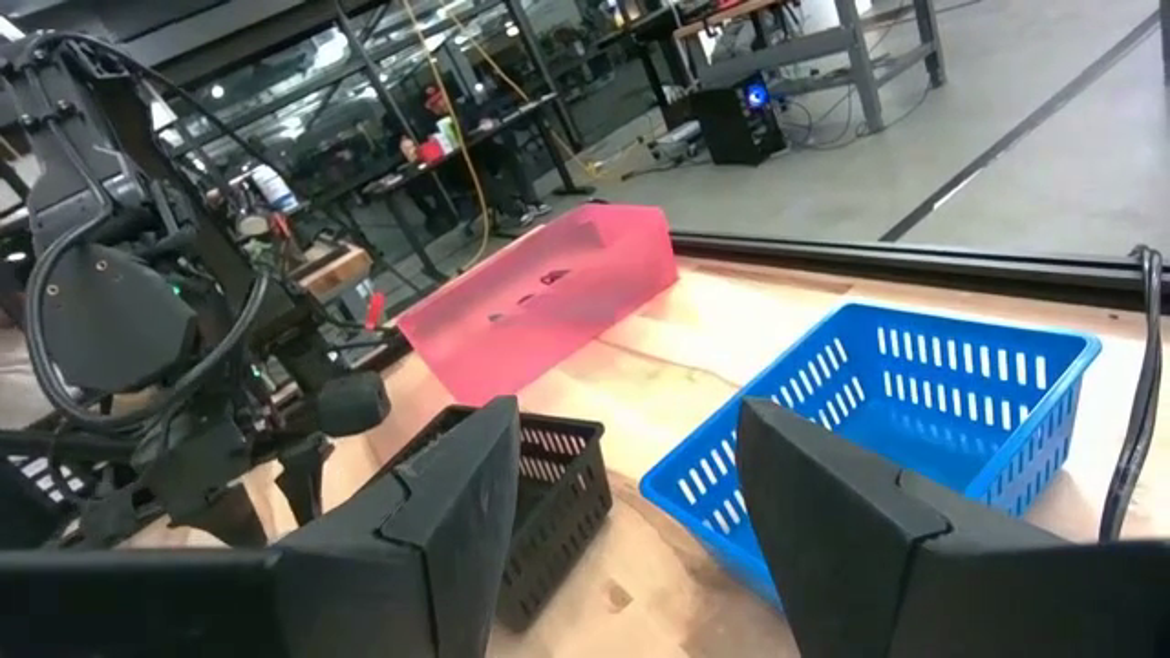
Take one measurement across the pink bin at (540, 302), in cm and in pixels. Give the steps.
Actual span ≈ 24.5 cm
Edges: (432, 371), (664, 216)
Span in the image = √((664 − 432)² + (371 − 216)²) = 279 px
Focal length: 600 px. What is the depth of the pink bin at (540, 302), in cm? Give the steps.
Distance from the camera = focal length × actual span / span in the image = 600 × 24.5 / 279 = 52.7 cm
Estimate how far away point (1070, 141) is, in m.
2.15
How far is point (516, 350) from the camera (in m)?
0.50
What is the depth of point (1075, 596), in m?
0.04
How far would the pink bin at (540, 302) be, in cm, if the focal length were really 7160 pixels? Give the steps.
Distance from the camera = focal length × actual span / span in the image = 7160 × 24.5 / 279 = 628.7 cm
